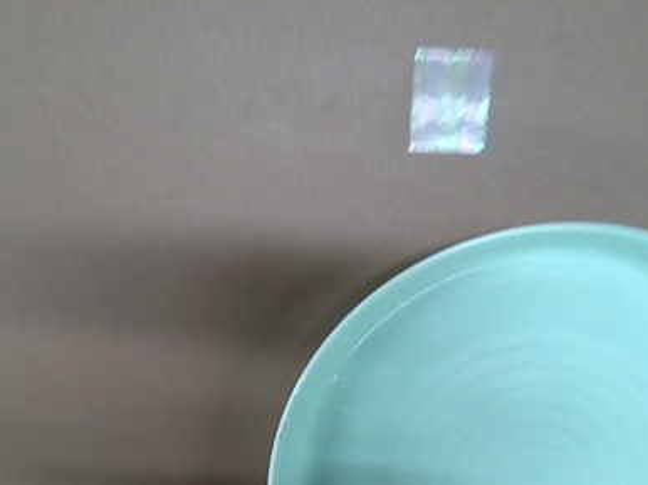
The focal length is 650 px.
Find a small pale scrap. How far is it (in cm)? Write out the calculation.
Position in the image: (452, 78)
Opposite edges: (448, 152), (453, 49)
Span in the image = sqrt((453 - 448)**2 + (152 - 49)**2) = 103 px
True span ~ 3.1 cm
Distance from the camera = focal length * true span / span in the image = 650 * 3.1 / 103 = 19.6 cm
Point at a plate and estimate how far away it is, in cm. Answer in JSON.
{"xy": [571, 410], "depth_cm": 22.4}
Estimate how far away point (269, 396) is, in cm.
23.1
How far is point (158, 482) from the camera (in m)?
0.241
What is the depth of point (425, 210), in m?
0.213
